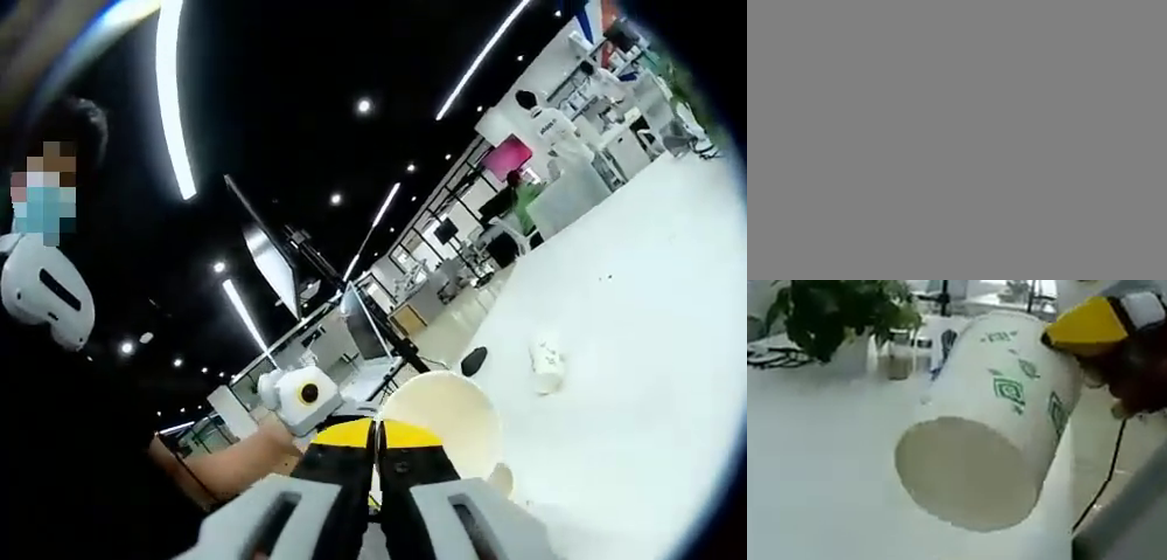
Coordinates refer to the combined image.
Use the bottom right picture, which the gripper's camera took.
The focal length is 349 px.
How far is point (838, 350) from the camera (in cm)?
82.4
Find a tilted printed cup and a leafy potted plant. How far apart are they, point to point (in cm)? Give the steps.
Tilted printed cup: pixel (989, 445), depth ≈ 11.4 cm
Leafy potted plant: pixel (833, 305), depth ≈ 71.1 cm
Gap in the image plane ≈ 42.4 cm
Depth gap = 71.1 − 11.4 = 59.7 cm
Straight-line distance = √(gap in the image plane² + depth gap²) = √(42.4² + 59.7²) = 73.2 cm
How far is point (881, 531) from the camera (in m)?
0.380
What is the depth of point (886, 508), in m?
0.419
